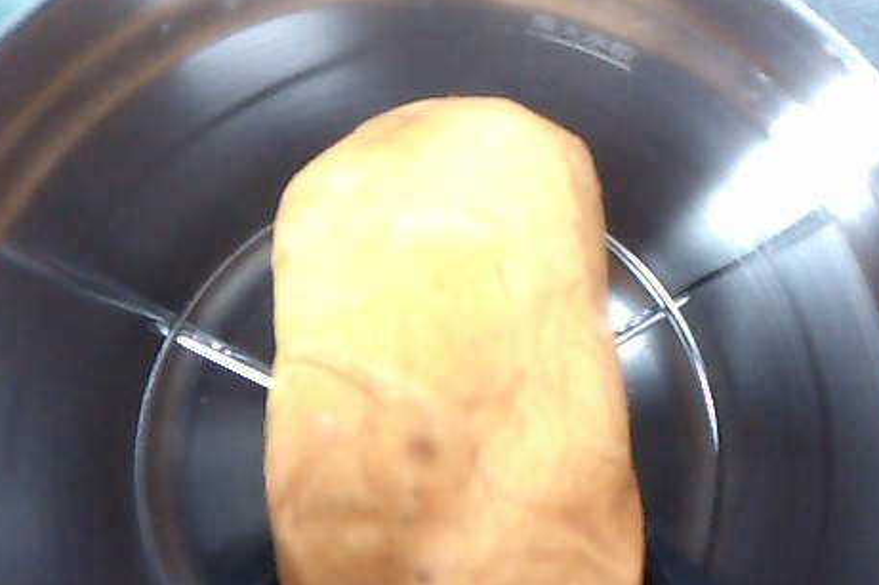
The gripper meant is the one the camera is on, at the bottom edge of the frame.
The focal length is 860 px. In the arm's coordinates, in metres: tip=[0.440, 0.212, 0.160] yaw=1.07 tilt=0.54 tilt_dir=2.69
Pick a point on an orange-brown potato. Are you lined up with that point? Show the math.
Orange-brown potato: pixel (447, 418)
Spot straight below the gripper: (466, 563)
Gap right in the image ≈ -0.002 m
Gap up in the image ≈ 0.017 m
Image right, in the arm's axes = (cos(yaw), sin(yaw)) = (cos(1.07), sin(1.07)) = (0.480, 0.877)
Image up, in the arm's axes = (-sin(yaw), cos(yaw)) = (-0.877, 0.480)
Move = gap right · image right + gap up · image up = -0.002 · (0.480, 0.877) + 0.017 · (-0.877, 0.480) = (-0.016, 0.006) m
New position = tip + move = (0.440, 0.212) + (-0.016, 0.006) = (0.424, 0.218) m
Length of the move = √((-0.016)² + 0.006²) = 0.017 m
Lined up (within 0.02 m)? 0.017 < 0.02, so yes
